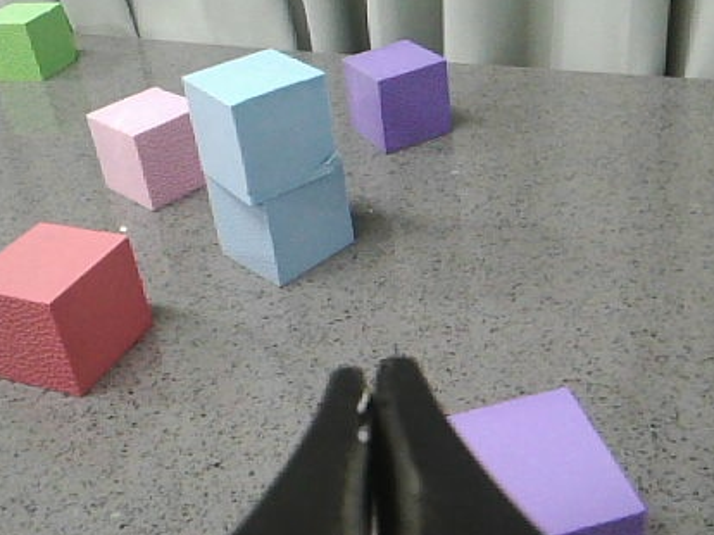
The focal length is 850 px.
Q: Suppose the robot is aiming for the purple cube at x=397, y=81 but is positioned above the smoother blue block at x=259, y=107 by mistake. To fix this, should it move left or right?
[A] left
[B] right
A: [B] right
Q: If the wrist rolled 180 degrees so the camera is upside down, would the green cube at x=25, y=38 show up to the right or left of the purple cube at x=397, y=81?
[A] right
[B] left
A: [A] right
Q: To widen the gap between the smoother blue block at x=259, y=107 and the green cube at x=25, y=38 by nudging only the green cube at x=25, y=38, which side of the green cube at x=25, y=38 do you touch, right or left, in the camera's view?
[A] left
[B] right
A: [B] right
